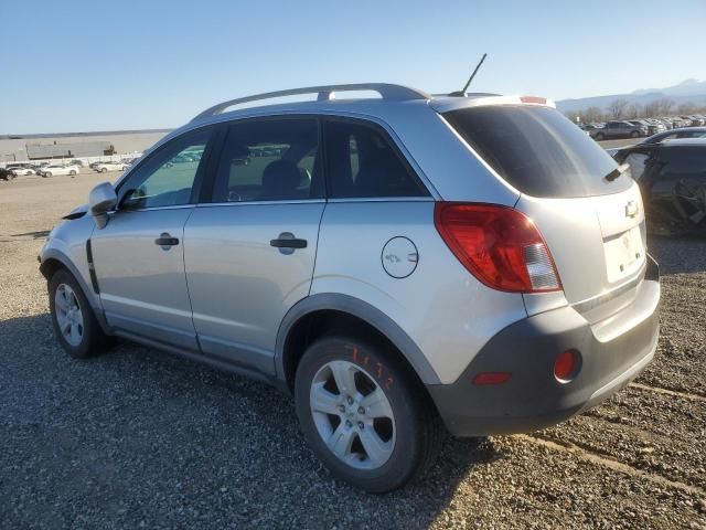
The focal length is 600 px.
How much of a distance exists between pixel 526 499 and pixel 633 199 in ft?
4.99

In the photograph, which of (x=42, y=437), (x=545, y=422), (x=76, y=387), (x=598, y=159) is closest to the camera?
(x=545, y=422)

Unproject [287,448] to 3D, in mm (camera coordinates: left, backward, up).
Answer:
(358, -3248, -1001)

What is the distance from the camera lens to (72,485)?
300cm

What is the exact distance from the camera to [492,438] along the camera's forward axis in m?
3.24

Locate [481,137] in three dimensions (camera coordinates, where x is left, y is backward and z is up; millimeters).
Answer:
(-552, -2559, 547)

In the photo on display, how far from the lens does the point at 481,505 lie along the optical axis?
8.71ft

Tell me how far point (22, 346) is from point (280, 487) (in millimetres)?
3499

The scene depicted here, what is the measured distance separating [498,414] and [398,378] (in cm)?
44

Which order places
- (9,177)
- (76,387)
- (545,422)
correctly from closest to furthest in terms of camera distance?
1. (545,422)
2. (76,387)
3. (9,177)

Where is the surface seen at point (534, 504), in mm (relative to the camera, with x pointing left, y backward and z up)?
(-802, -2635, -1056)

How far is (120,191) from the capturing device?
418 cm

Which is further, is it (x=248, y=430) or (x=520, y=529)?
(x=248, y=430)

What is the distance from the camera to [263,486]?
9.52 feet

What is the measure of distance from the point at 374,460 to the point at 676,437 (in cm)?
162

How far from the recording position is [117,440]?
3445 millimetres

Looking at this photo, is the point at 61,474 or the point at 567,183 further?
the point at 61,474

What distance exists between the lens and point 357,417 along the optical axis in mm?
2783

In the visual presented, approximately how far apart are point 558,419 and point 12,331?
207 inches

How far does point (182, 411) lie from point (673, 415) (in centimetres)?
290

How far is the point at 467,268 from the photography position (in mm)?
2307

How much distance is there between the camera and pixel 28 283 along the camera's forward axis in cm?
810

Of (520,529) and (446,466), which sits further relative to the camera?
(446,466)
